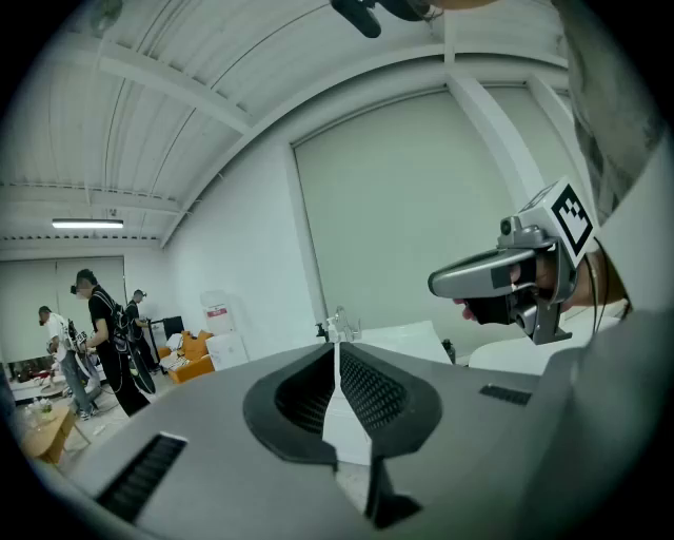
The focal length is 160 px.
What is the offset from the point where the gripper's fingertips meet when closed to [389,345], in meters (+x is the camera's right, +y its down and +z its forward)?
(0.294, 0.373, 0.709)

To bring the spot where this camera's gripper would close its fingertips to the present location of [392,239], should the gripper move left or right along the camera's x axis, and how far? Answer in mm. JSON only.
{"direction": "right", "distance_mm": 391}

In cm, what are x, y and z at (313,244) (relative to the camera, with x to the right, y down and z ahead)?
(-18.2, -21.0, 129.5)

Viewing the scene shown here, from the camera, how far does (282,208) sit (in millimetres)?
1205

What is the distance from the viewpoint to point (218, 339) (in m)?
1.312

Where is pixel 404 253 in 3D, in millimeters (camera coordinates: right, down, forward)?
(478, -109, 1038)

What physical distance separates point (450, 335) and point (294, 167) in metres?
1.885

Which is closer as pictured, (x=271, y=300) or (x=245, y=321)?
(x=271, y=300)

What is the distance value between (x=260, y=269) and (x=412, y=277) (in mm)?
1223

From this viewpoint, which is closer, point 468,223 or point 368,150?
point 468,223

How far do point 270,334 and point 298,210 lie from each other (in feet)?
3.667

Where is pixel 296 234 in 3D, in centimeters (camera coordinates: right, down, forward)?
(-29.2, -26.3, 116.2)

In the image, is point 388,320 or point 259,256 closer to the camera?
point 388,320

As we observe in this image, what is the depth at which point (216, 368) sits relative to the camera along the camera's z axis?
1.310 metres

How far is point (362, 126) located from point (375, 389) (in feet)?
5.468

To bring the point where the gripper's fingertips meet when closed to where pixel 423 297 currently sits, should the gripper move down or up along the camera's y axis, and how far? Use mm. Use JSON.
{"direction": "down", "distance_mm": 142}

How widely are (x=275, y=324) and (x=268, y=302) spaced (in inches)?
7.98

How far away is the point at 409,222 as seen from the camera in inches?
40.09

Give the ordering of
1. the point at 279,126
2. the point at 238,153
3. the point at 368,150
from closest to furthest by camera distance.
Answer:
1. the point at 368,150
2. the point at 279,126
3. the point at 238,153

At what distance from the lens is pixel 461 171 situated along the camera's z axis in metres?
0.847

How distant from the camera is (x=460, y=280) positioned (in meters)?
0.124

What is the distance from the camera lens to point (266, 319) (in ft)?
4.352

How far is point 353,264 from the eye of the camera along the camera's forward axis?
117.8 cm

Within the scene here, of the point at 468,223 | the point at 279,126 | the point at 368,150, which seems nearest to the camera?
the point at 468,223

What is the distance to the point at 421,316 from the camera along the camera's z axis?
3.303ft

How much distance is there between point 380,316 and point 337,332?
0.348 m

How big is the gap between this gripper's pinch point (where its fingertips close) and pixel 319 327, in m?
0.987
